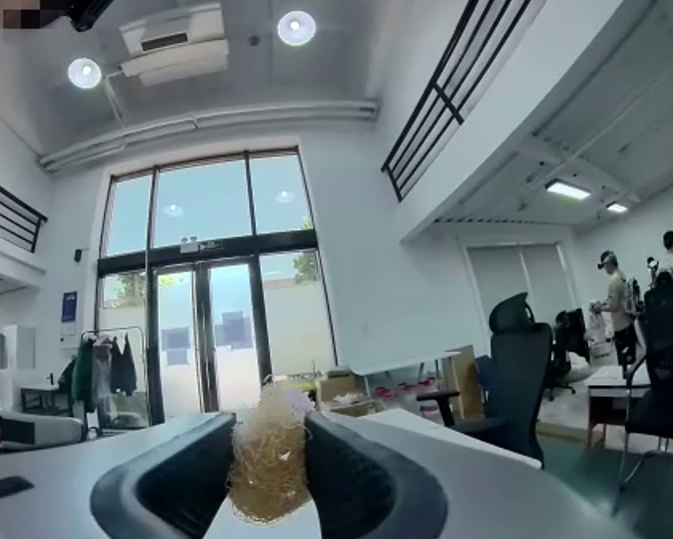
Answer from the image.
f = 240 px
point (170, 155) observed depth:
3.26 m.
range point (170, 155) to point (461, 157):
4.15 m.
range to point (223, 379):
2.66 m.
camera-to-point (234, 231) distance:
3.34 m.
range point (55, 346) to point (199, 219):
2.94 m.
closest to lens, point (461, 157) or point (199, 219):
Point (461, 157).
